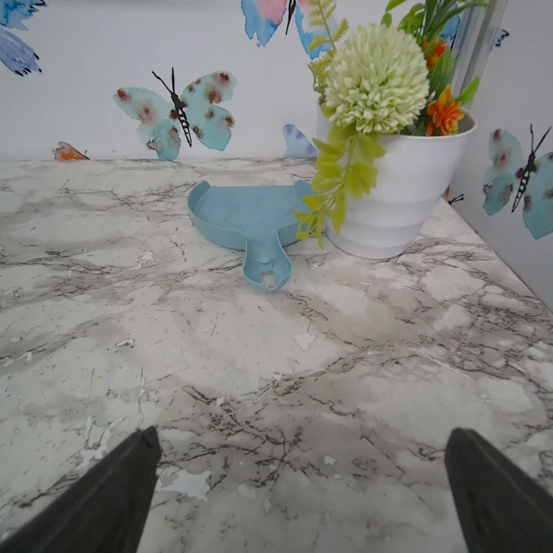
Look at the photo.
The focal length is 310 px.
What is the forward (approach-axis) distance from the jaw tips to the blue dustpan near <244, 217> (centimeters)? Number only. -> 26.2
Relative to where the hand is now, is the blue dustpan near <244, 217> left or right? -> left
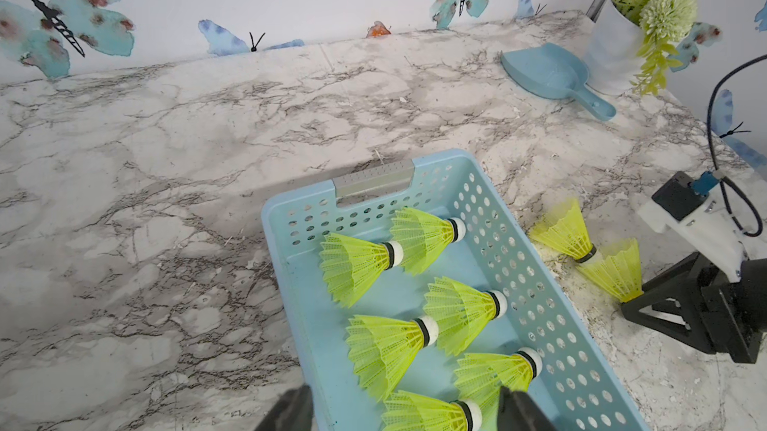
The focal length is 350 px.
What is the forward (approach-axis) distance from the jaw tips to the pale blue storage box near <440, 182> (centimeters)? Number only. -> 27.5
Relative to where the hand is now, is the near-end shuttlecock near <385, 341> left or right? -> left
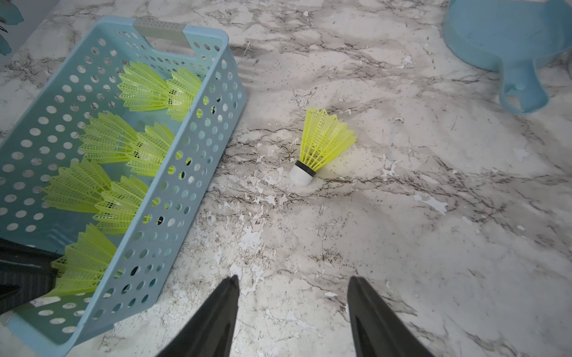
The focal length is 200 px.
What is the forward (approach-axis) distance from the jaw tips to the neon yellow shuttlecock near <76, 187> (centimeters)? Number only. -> 13.5
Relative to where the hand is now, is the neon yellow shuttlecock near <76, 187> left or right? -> left
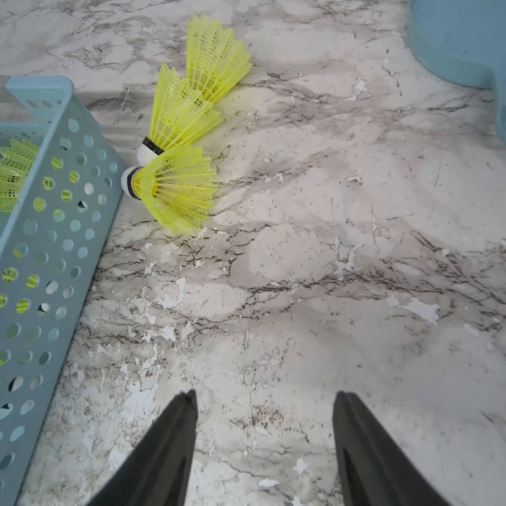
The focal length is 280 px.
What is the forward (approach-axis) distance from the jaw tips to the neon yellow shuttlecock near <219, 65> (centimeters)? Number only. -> 22.5
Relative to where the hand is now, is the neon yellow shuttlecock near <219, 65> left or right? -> left
